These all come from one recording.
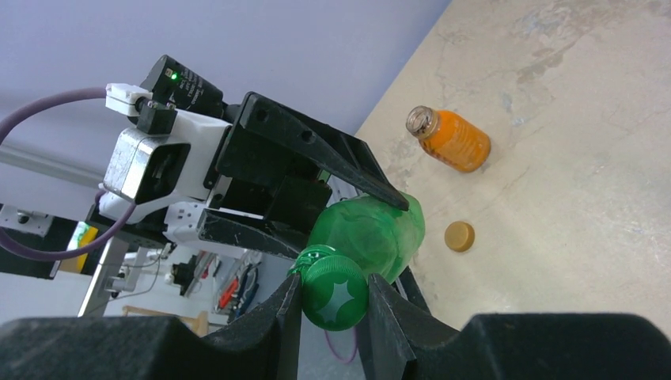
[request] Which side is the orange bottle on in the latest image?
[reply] right
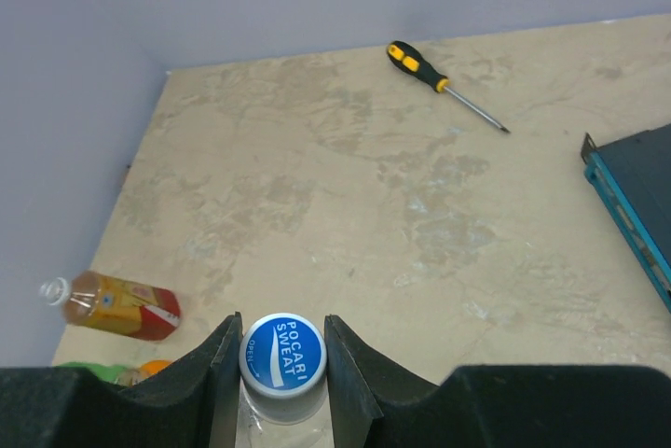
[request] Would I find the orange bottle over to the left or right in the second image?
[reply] left
